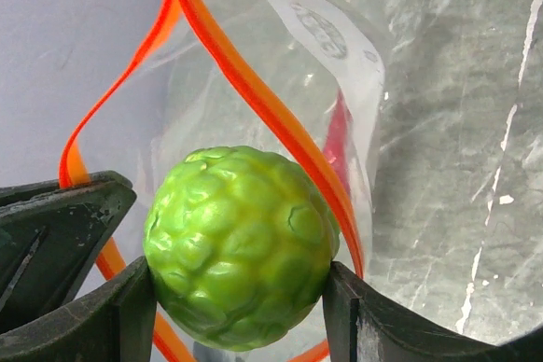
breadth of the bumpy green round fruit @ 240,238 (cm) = 6
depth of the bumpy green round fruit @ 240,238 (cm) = 12
